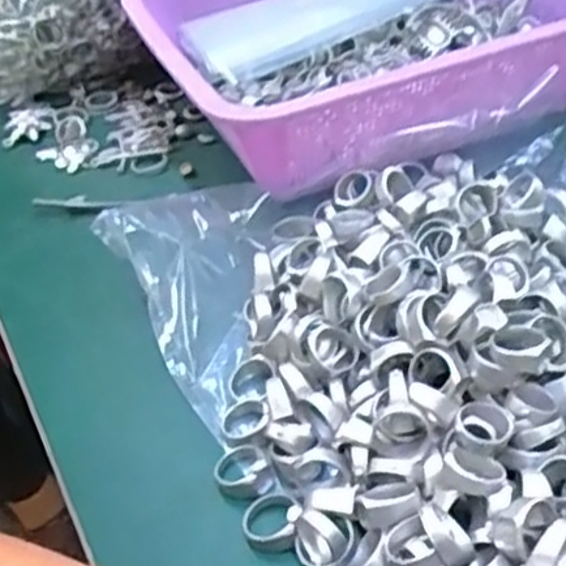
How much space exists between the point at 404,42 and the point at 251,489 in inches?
13.72

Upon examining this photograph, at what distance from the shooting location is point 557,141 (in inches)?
20.57

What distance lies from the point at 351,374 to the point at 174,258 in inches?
4.91

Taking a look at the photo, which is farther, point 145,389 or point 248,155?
point 248,155

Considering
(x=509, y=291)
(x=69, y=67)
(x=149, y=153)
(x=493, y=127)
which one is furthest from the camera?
(x=69, y=67)

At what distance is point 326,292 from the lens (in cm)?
41.3

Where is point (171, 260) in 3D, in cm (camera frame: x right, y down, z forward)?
(-5.7, -1.1, 45.7)

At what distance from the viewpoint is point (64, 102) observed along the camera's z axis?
0.646m

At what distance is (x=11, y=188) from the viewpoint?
0.582 metres

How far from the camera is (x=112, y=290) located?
482 mm

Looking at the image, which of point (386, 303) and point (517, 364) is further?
point (386, 303)

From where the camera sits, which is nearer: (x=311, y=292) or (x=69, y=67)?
(x=311, y=292)

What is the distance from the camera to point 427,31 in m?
0.589

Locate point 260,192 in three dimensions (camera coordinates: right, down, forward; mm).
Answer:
(-13, -53, 512)

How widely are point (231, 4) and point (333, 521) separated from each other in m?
0.422

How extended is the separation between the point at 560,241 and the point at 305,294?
0.141 metres

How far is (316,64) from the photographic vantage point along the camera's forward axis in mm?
603

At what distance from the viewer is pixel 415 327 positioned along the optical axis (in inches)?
14.40

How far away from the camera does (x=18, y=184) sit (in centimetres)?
58.2

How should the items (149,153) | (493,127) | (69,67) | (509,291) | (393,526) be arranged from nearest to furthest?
(393,526)
(509,291)
(493,127)
(149,153)
(69,67)

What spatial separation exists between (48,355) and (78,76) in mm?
281

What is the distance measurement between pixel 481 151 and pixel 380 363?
0.769 feet

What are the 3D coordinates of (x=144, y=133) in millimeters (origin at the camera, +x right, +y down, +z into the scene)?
(-94, -102, 606)
